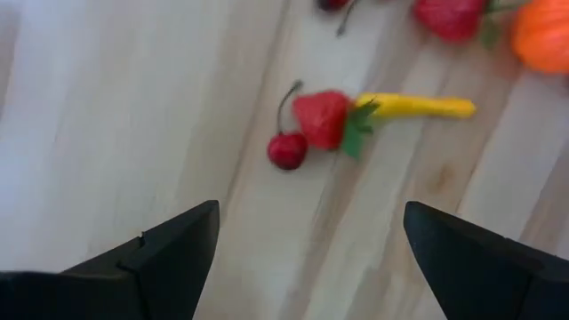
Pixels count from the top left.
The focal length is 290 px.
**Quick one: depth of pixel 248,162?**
Approximately 0.176 m

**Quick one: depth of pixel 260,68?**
Approximately 0.167 m

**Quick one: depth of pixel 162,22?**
Approximately 0.163 m

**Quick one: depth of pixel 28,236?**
Approximately 0.183 m

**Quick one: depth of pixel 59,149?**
Approximately 0.174 m

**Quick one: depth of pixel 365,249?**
Approximately 0.185 m

